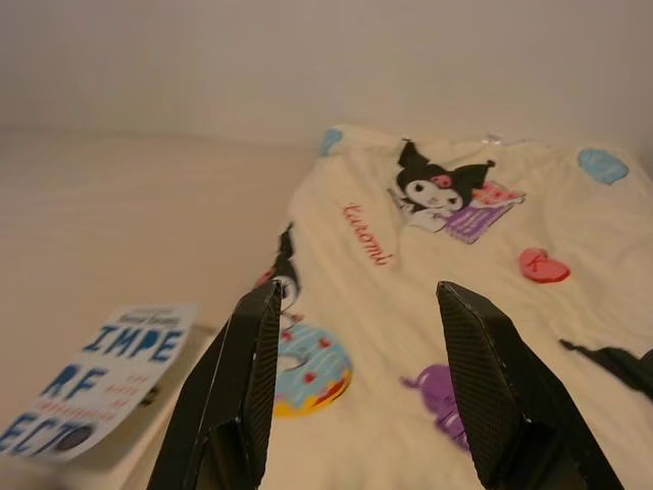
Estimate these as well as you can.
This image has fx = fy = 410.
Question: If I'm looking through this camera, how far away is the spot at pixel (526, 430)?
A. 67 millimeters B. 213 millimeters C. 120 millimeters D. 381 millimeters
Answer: A.

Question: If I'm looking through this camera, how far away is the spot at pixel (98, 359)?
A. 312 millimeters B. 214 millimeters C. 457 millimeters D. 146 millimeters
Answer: C.

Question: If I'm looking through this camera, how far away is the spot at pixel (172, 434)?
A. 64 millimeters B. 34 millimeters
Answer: A.

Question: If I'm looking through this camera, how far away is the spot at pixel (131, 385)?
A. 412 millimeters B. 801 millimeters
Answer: A.

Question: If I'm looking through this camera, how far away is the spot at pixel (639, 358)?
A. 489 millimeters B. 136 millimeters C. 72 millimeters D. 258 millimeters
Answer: A.

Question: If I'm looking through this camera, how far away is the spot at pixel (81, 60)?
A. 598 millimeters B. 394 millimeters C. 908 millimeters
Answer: C.

